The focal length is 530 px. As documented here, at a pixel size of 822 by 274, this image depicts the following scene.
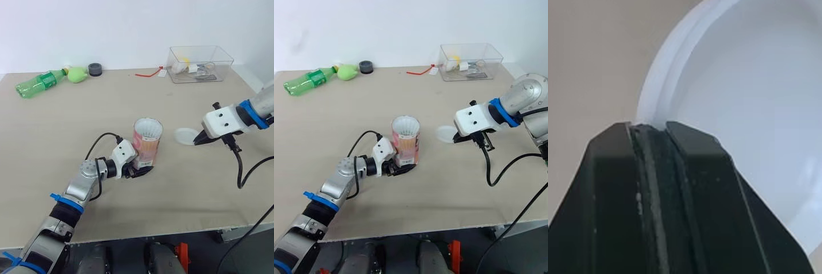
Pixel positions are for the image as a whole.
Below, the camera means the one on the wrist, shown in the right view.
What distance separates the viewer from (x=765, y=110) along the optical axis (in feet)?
0.458

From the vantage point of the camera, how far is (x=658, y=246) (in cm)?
6.4

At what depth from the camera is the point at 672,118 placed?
0.111 m

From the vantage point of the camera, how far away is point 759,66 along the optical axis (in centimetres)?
13.1

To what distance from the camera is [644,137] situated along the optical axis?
82 millimetres

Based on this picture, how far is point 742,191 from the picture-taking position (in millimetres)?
73

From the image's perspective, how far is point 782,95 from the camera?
14.1 cm

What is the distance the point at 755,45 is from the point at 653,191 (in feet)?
0.217

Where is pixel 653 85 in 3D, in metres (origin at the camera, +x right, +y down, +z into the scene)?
(-0.006, -0.010, 0.098)

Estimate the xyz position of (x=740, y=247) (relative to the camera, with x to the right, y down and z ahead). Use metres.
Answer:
(0.006, 0.013, 0.066)

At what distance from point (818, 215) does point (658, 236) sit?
0.346 feet

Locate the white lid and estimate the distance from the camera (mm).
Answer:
(778,112), 143 mm

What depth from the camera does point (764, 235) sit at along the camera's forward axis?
69mm

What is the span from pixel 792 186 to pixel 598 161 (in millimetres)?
95
